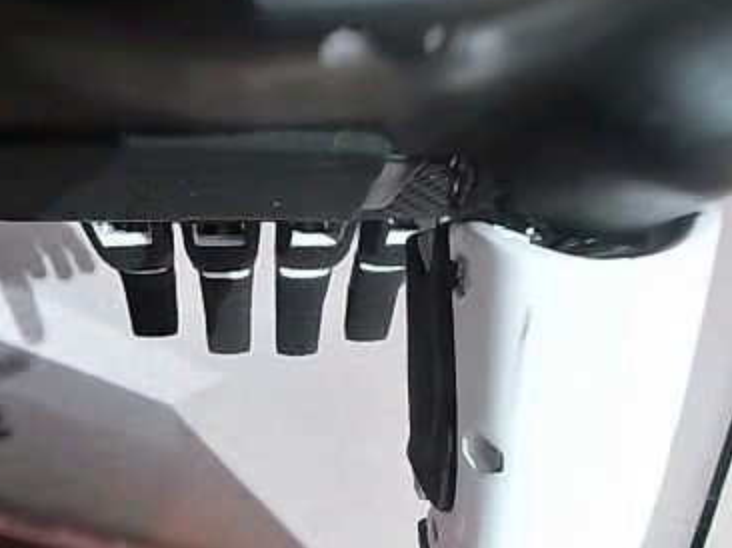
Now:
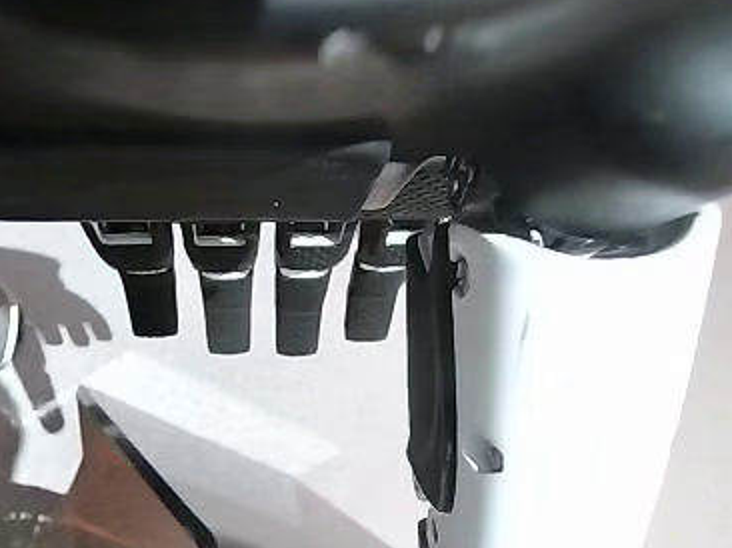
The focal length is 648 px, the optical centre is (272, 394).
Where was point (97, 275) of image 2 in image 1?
out of view
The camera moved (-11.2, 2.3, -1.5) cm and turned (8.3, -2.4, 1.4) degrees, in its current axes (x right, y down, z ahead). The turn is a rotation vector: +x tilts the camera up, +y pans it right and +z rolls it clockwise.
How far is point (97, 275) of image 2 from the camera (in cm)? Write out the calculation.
Match in image 1: out of view, so can't triangulate
Depth by eye: about 63.8 cm
